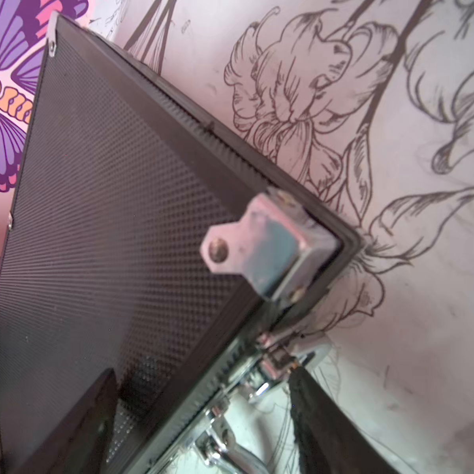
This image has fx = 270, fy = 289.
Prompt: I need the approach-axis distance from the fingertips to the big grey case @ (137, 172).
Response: 0.032 m from the fingertips.

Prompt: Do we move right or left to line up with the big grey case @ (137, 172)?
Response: Left, no doubt.

